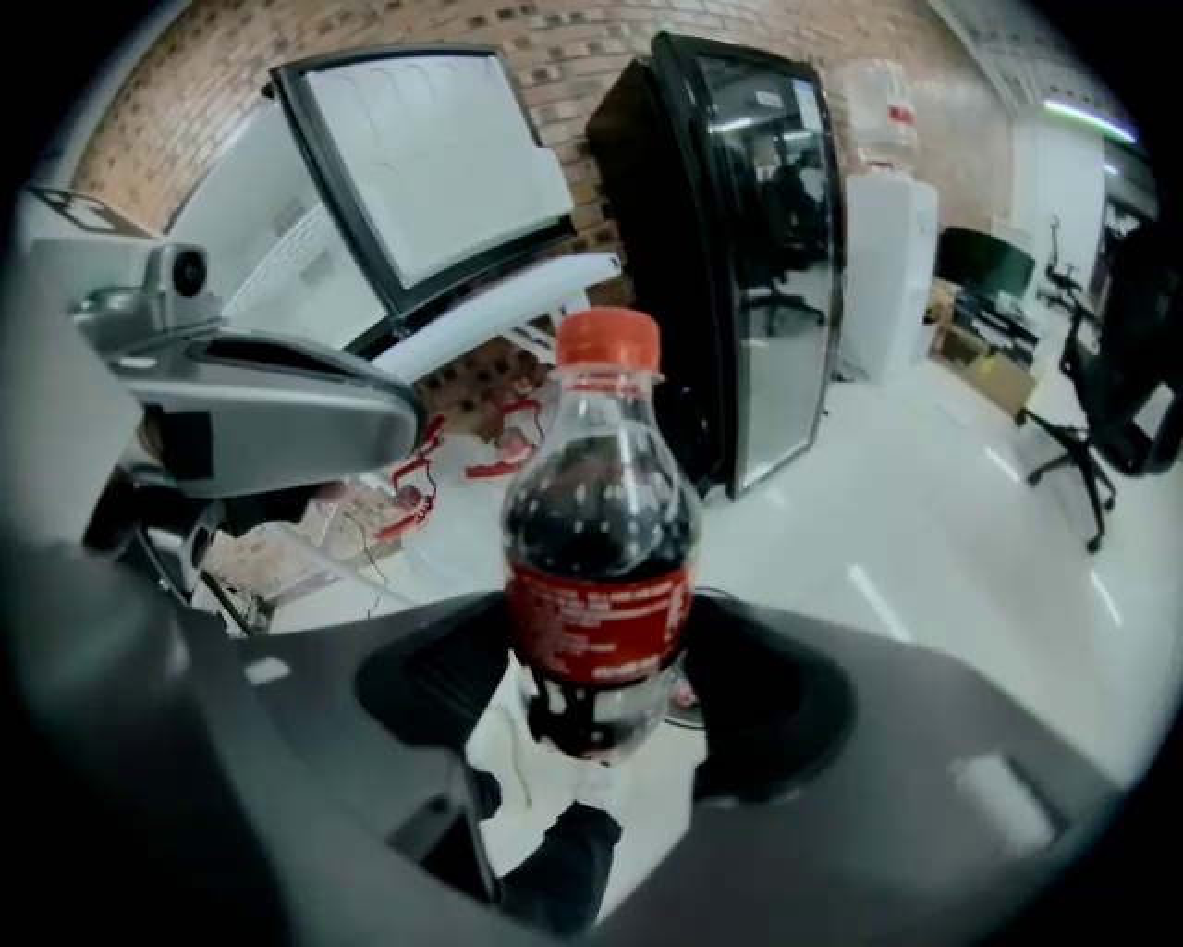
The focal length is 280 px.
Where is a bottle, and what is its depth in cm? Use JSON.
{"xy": [601, 511], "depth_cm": 6.4}
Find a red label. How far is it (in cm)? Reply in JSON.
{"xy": [588, 633], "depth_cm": 6.4}
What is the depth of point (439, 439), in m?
0.727
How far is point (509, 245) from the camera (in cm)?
38.9
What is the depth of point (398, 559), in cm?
109.0
